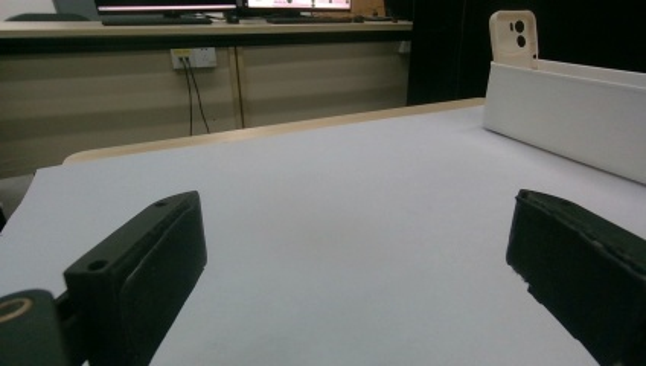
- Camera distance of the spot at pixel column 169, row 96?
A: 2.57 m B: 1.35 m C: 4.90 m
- B
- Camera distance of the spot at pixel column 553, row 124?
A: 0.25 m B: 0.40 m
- B
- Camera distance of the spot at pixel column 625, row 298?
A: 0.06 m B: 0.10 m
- A
